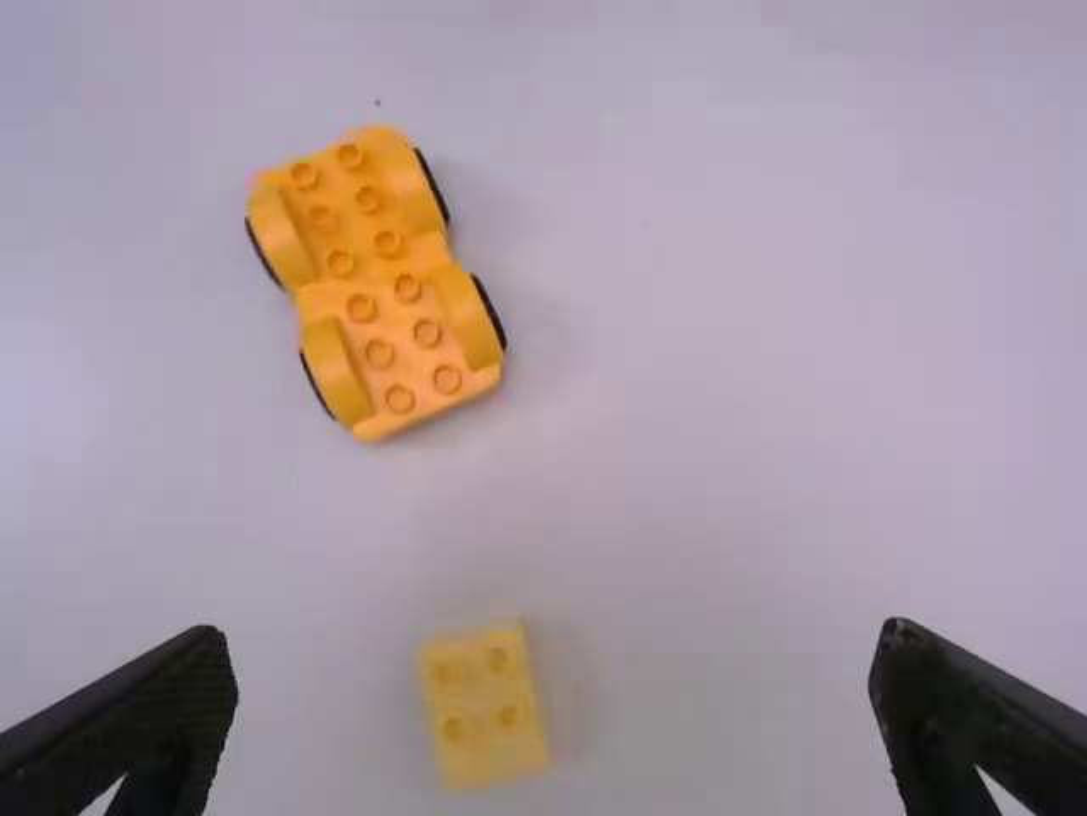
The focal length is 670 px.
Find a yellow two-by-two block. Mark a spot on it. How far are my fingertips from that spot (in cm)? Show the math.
Where the fingertips would meet: at (550, 660), depth ≈ 9.5 cm
Yellow two-by-two block: at (484, 704), depth ≈ 19.5 cm
Ahead = object depth − fingertip depth = 19.5 − 9.5 = 10.0 cm
Right of the fingertips ≈ -1.8 cm
Down from the fingertips ≈ 5.0 cm
Distance = √(ahead² + right² + down²) = √(10.0² + (-1.8)² + 5.0²) = 11.3 cm
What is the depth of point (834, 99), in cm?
24.4
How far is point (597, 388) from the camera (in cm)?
22.8
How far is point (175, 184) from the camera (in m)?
0.232
